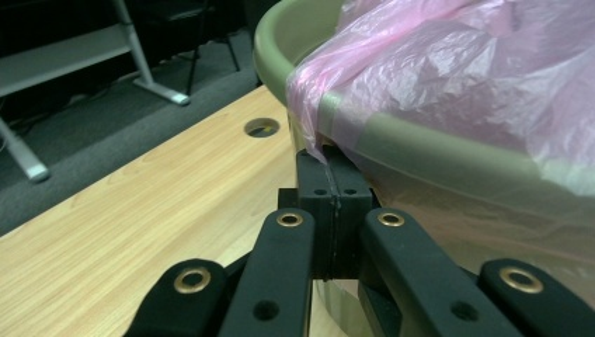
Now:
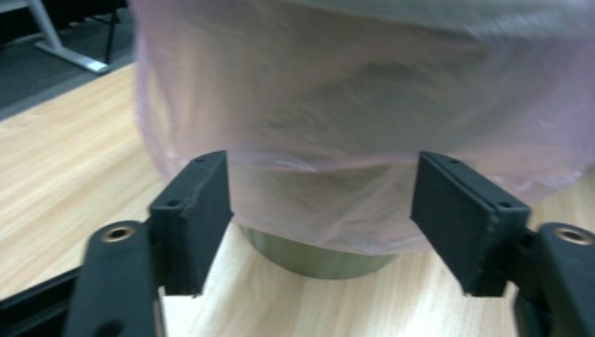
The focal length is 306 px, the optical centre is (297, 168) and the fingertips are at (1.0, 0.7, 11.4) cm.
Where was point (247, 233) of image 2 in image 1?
[325, 303]
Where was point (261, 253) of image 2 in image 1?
[336, 323]
